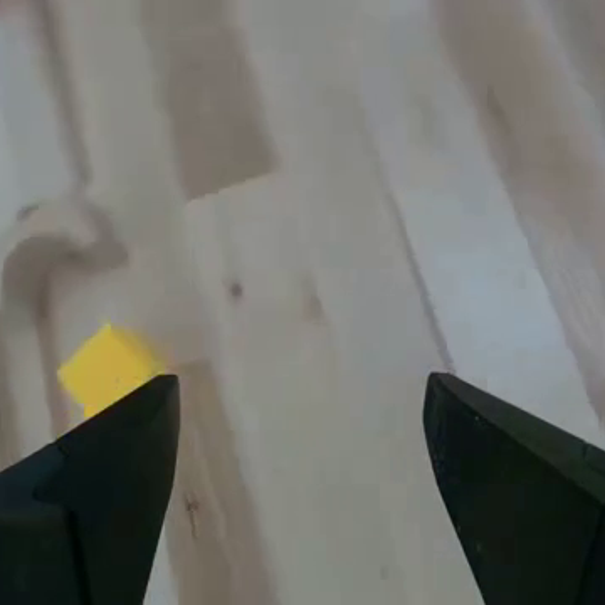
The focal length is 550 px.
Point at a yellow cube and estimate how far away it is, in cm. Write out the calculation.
Location: (113, 363)
Opposite edges: (72, 396), (143, 342)
Apparent size = √((143 - 72)² + (396 - 342)²) = 89 px
Actual size ≈ 3.5 cm
Depth = focal length × actual size / apparent size = 550 × 3.5 / 89 = 21.6 cm
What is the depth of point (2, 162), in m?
0.288
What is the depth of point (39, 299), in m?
0.266
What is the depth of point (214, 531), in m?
0.225
